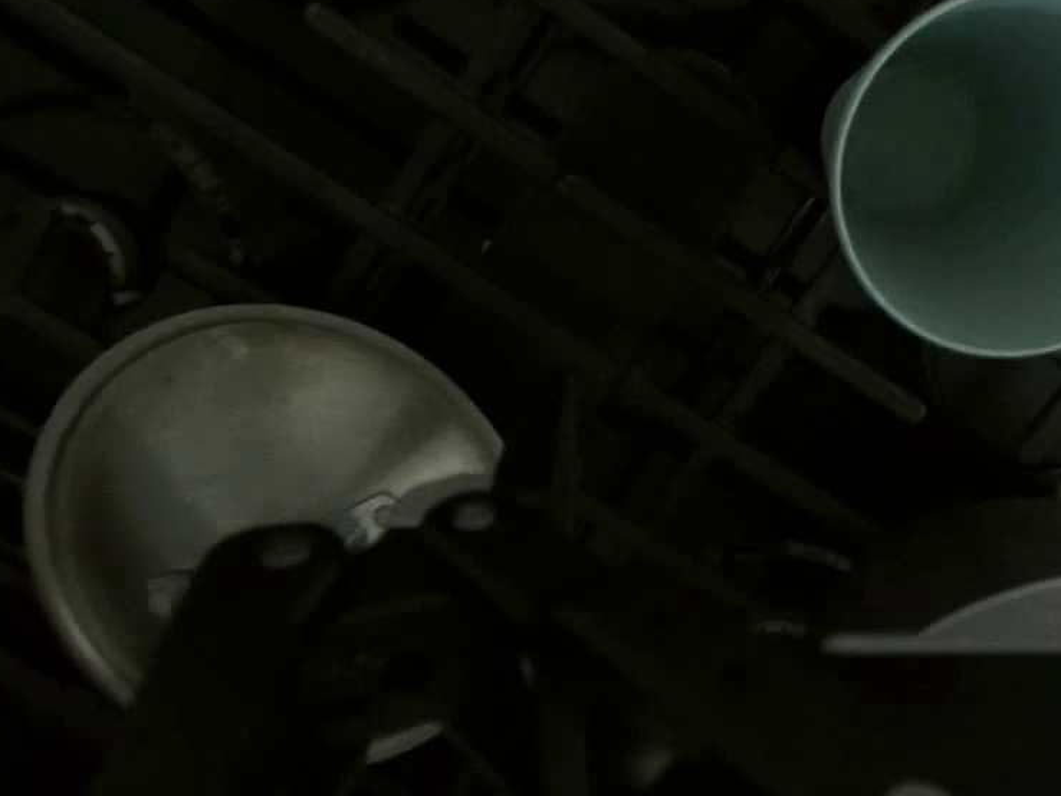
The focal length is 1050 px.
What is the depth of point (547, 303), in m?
0.423
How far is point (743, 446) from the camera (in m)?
0.408
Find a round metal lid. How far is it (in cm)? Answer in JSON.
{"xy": [260, 417], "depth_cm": 40.5}
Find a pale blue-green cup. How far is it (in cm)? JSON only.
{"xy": [1015, 137], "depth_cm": 34.7}
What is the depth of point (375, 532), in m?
0.409
